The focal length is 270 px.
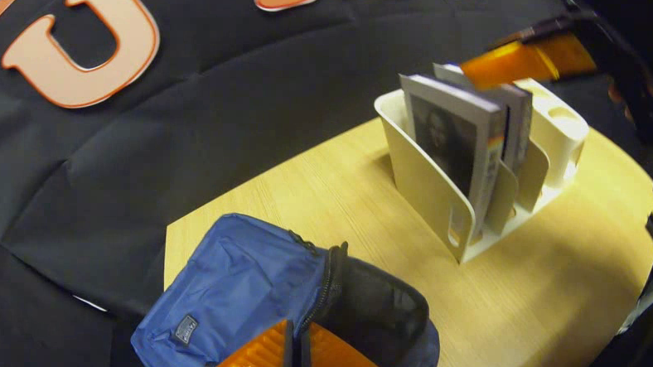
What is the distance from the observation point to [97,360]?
1.007 ft

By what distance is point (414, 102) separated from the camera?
35.9 centimetres

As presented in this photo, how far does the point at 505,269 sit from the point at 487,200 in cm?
13.0

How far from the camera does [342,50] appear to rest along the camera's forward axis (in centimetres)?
50.6

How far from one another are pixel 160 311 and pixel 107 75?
18.58 inches

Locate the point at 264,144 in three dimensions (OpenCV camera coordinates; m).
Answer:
(-0.142, -0.106, 0.605)

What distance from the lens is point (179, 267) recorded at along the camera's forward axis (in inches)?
19.25

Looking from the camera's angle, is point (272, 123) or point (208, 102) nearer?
point (208, 102)

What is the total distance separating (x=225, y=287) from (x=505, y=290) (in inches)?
16.54

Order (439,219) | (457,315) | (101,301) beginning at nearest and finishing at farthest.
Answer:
(457,315)
(439,219)
(101,301)

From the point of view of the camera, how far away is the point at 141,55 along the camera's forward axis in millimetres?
324

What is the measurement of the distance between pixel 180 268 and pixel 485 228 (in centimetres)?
60.7

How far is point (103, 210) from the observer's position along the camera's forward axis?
1.515 feet

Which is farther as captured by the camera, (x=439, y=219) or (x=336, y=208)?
(x=336, y=208)

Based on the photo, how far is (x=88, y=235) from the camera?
1.452 feet

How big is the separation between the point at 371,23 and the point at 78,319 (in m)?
1.064

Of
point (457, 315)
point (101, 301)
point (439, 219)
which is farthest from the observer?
point (101, 301)

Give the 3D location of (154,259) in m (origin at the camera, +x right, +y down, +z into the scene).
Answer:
(-0.488, 0.238, 0.611)

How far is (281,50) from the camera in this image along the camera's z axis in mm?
452

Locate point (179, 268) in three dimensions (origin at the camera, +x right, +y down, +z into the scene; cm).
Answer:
(-31.9, 20.5, 48.7)

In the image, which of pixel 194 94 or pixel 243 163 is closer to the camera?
pixel 194 94

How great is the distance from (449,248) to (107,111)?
0.677 meters

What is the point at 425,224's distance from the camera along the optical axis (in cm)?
44.8
